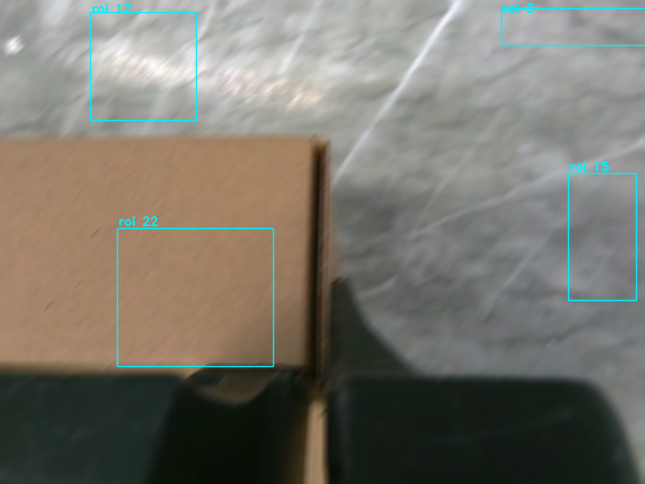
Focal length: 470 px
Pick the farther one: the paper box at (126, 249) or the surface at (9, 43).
the surface at (9, 43)
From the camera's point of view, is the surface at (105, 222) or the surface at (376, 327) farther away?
the surface at (376, 327)
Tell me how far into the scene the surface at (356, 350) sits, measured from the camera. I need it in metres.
about 0.090 m
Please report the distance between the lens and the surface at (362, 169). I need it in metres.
about 0.175 m
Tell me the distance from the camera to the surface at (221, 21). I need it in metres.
about 0.175 m
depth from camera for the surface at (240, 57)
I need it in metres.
about 0.176 m
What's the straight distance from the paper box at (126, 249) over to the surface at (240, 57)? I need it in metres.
about 0.105 m
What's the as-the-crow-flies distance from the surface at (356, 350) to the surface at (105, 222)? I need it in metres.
about 0.059 m
